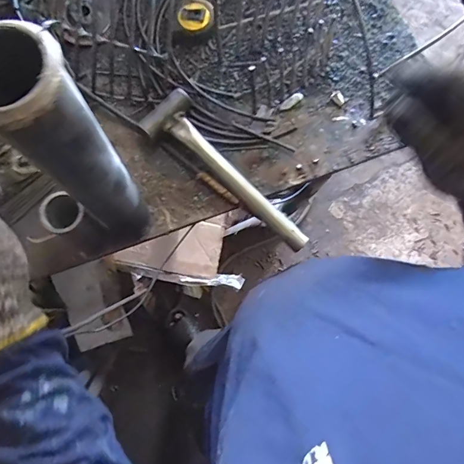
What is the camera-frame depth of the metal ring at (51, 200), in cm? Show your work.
Edge pixels: (42, 199), (76, 227)
Real size across the line of sight ≈ 4.2 cm
Apparent size = sqrt((76 - 42)^2 + (227 - 199)^2) = 44 px
Focal length ≈ 380 px
Depth = focal length * real size / apparent size = 380 * 4.2 / 44 = 36.3 cm
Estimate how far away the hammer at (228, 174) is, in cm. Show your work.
Edge pixels: (160, 103), (296, 251)
Real size across the line of sight ≈ 24.7 cm
Apparent size = sqrt((296 - 160)^2 + (251 - 103)^2) = 201 px
Depth = focal length * real size / apparent size = 380 * 24.7 / 201 = 46.7 cm
